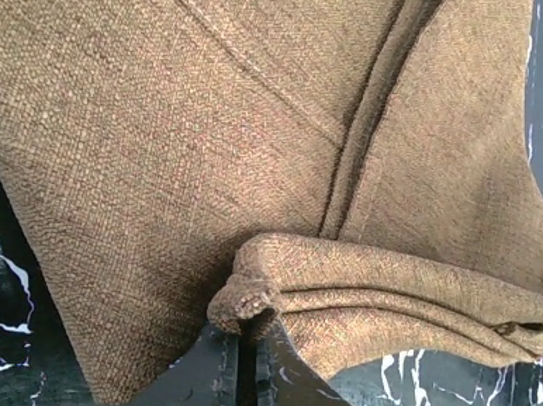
A string stretched from pixel 466,395 to pixel 328,131 would measure 16cm.
A string stretched from pixel 251,343 to pixel 291,40 would measure 9cm.
A string stretched from pixel 166,260 to pixel 314,40 would measure 8cm.
